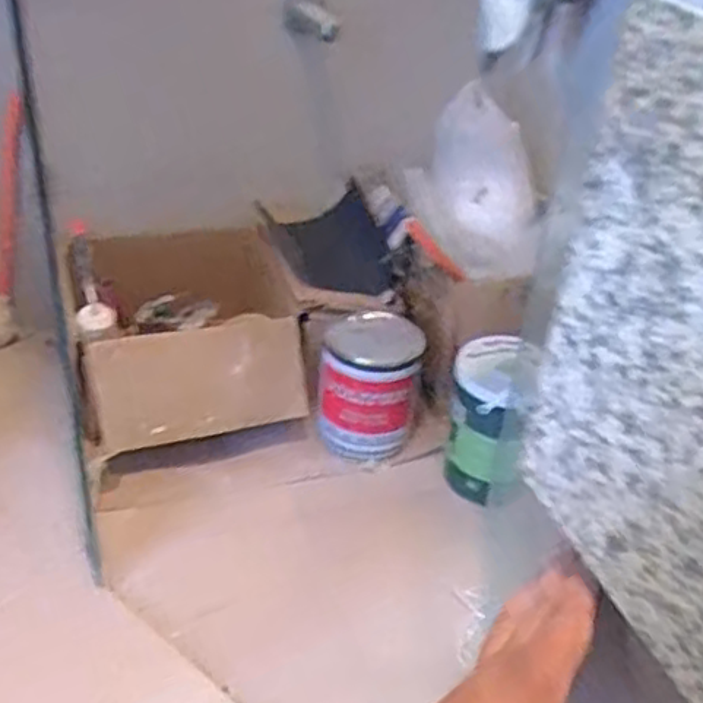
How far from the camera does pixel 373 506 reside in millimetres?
1349

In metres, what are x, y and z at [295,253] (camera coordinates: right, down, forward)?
(-0.098, -0.172, 1.521)

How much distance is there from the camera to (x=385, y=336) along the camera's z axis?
138.8 cm

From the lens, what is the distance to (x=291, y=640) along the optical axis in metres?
1.151

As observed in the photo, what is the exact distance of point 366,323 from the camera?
142.1cm

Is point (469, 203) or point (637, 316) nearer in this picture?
point (637, 316)

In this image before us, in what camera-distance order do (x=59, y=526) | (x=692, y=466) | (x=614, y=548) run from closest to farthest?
(x=692, y=466) < (x=614, y=548) < (x=59, y=526)

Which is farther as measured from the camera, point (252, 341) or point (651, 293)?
point (252, 341)

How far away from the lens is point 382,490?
1380mm

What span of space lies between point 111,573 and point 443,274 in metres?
0.728

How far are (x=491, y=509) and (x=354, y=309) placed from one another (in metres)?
0.404

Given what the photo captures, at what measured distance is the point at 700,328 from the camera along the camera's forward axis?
29.1 centimetres

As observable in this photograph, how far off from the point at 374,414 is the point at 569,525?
1.023 meters

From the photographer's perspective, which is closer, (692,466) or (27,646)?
(692,466)

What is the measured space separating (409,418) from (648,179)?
113.0 cm

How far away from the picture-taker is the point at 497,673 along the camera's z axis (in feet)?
1.199

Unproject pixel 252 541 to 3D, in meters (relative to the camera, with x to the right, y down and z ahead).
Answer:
(-0.145, 0.278, 1.246)

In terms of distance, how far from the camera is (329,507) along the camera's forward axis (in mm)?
1340

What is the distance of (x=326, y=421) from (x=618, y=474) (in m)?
1.074

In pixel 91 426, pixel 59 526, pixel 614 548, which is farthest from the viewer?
pixel 91 426

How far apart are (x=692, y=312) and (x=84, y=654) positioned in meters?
0.981

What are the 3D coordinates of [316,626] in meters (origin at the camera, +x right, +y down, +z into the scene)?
(-0.048, 0.377, 1.164)

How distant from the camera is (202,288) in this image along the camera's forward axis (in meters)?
1.564
